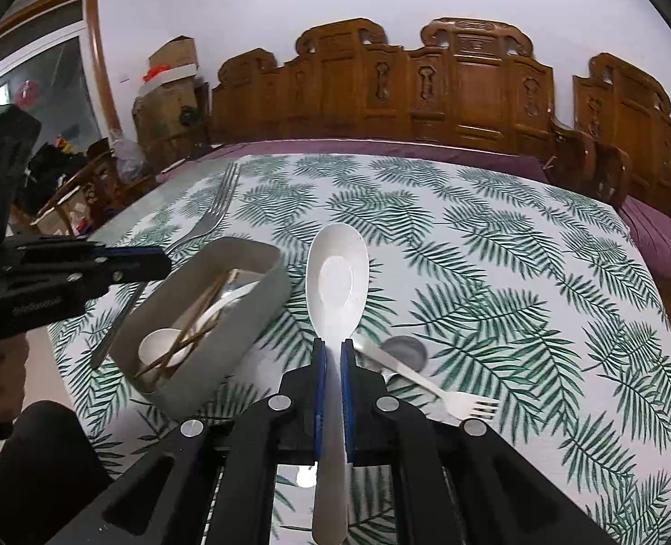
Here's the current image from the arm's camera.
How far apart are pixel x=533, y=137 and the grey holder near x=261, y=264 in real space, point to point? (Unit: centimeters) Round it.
roughly 123cm

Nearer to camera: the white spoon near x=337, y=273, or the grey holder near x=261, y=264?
The white spoon is nearer the lens.

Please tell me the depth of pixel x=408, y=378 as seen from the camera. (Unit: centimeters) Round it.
Close to 22cm.

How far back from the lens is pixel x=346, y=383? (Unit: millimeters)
That's 91mm.

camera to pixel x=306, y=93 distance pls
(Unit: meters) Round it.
1.34m or so.

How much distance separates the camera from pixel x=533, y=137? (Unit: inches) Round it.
Estimated at 35in.

